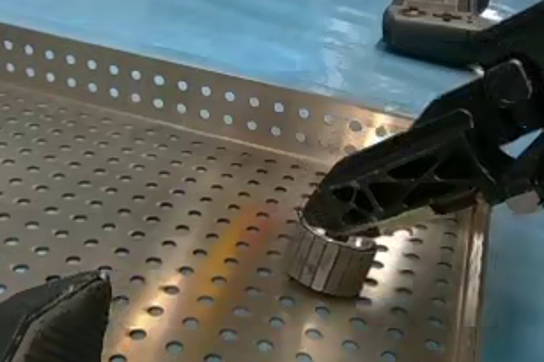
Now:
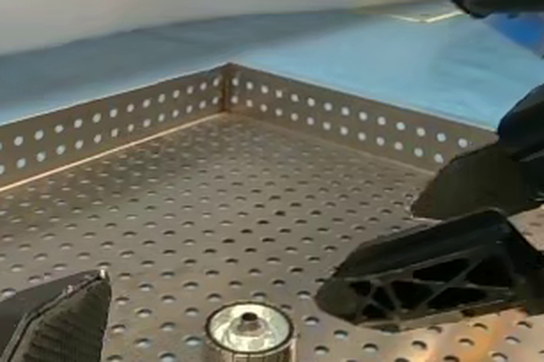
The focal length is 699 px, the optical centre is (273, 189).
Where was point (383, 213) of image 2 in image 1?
[71, 167]
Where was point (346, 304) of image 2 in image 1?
moved
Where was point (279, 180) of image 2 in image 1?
out of view
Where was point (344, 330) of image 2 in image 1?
hidden
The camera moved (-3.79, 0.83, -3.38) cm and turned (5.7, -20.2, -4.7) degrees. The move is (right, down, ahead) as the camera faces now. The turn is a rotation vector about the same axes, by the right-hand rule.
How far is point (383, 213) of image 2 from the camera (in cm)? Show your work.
Same point in image 1: (71, 167)
Lens distortion: small
With the camera's turn undone = (71, 167) rotated by (-5.7, 20.2, 4.7) degrees = (322, 231)
Disparity in x = 322 - 383 = -61 px
Pixels from centre = 322 - 273 = 49 px
Depth = (focal length × move right - pixels from centre × move ahead) / disparity = (699 × (-3.79) - 49 × (-3.38)) / (-61) = (-2649.21 - (-165.62)) / (-61) = -2483.59 / (-61) = 40.7 cm
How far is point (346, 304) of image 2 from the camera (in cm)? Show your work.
Same point in image 1: it moved, so can't triangulate
Depth ≈ 21.3 cm
